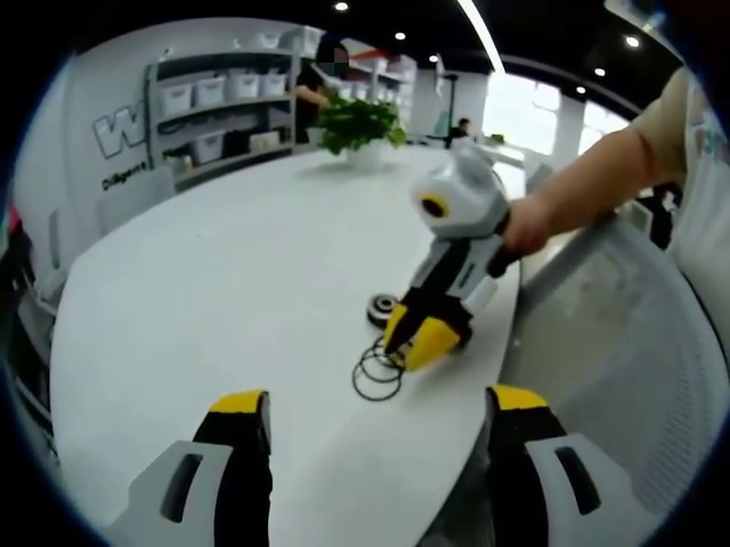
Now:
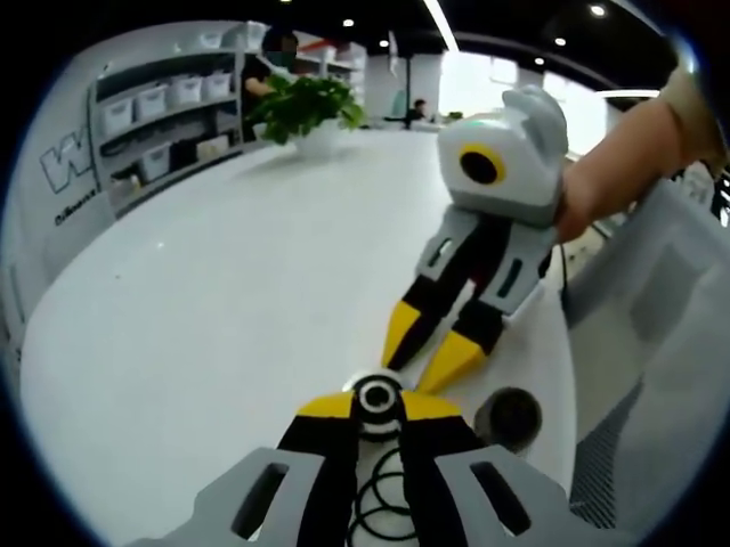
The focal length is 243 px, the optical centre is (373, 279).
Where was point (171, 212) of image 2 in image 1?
[239, 196]
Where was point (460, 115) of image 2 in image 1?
[501, 138]
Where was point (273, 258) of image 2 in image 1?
[331, 238]
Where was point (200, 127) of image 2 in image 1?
[253, 120]
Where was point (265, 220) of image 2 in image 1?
[324, 214]
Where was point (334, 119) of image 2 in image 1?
[381, 139]
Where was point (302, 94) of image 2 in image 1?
[356, 116]
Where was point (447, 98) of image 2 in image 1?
[491, 119]
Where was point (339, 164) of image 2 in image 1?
[381, 178]
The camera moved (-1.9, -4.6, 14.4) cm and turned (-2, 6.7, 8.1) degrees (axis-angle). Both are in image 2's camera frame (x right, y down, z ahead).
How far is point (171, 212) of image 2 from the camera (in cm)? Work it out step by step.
Match in image 1: (239, 196)
Lens distortion: too large to triangulate
Depth ≈ 42.5 cm
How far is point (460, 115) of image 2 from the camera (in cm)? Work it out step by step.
Match in image 1: (501, 138)
Lens distortion: too large to triangulate
Depth ≈ 321.7 cm
